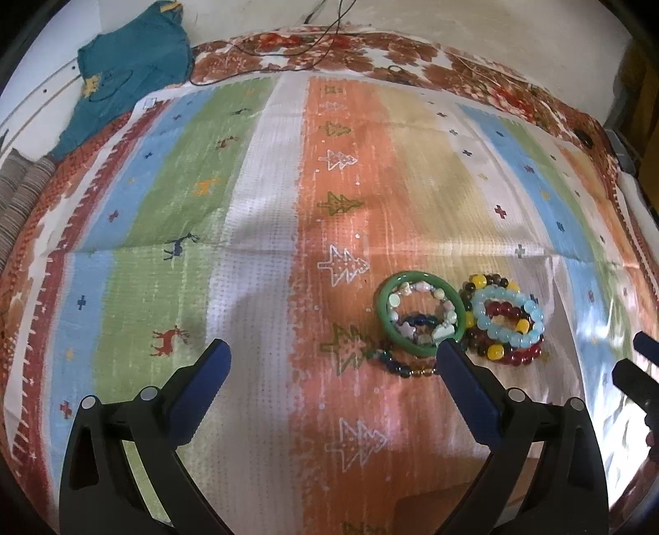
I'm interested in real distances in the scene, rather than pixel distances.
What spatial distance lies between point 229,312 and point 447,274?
0.182 m

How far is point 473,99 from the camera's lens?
1.470 feet

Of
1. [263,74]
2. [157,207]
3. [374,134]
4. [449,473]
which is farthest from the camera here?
[263,74]

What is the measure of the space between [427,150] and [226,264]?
0.279 m

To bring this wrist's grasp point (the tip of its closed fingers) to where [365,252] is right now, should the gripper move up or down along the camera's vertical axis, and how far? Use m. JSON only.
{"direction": "up", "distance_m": 0.050}

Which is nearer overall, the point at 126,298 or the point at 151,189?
the point at 126,298

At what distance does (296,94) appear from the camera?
337 mm

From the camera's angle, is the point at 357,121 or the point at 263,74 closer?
the point at 357,121

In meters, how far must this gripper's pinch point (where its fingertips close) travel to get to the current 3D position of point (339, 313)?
0.054

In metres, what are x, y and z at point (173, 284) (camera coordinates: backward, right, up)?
(-0.178, -0.132, -0.011)

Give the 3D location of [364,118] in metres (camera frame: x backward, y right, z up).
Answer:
(-0.313, 0.044, 0.218)

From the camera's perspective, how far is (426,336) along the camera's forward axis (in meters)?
0.178

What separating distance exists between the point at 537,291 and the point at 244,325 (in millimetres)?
278

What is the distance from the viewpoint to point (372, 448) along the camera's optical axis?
0.137 meters

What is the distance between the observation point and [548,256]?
0.220 metres

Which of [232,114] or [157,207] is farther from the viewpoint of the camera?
[232,114]

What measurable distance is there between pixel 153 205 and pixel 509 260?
383mm

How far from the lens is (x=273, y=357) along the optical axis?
0.531ft

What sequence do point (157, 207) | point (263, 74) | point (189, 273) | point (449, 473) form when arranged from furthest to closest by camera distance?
point (263, 74)
point (157, 207)
point (189, 273)
point (449, 473)

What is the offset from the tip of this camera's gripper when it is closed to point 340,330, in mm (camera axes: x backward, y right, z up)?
(-48, 5, -8)

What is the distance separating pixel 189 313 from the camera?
169 mm

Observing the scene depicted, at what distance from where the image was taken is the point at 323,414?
146 mm

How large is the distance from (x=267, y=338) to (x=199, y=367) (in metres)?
0.087

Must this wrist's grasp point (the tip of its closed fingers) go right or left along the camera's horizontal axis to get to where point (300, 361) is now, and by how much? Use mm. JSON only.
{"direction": "left", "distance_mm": 22}

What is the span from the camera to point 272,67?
0.419 metres

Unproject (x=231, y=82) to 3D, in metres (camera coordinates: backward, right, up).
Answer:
(-0.376, -0.207, 0.385)

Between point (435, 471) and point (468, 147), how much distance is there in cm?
39.7
